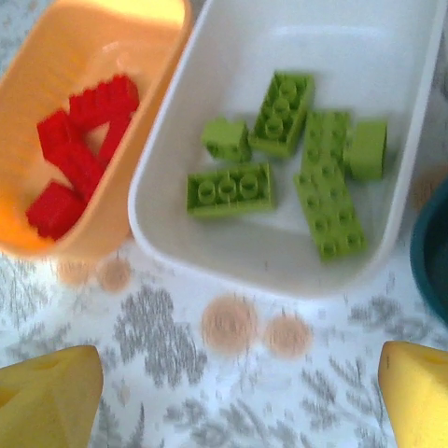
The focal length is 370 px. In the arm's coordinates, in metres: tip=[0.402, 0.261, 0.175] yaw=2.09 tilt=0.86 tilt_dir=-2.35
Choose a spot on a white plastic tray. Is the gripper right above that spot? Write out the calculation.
White plastic tray: pixel (374, 56)
Spot straight below the gripper: (312, 366)
Gap right in the image ≈ 0.072 m
Gap up in the image ≈ 0.224 m
Image right, in the arm's axes = (cos(yaw), sin(yaw)) = (cos(2.09), sin(2.09)) = (-0.496, 0.868)
Image up, in the arm's axes = (-sin(yaw), cos(yaw)) = (-0.868, -0.496)
Move = gap right × image right + gap up × image up = 0.072 × (-0.496, 0.868) + 0.224 × (-0.868, -0.496) = (-0.230, -0.049) m
Goal = tip + move = (0.402, 0.261) + (-0.230, -0.049) = (0.172, 0.212) m
Distance to move = √((-0.230)² + (-0.049)²) = 0.235 m
Lined up (within 0.02 m)? 0.235 ≥ 0.02, so no
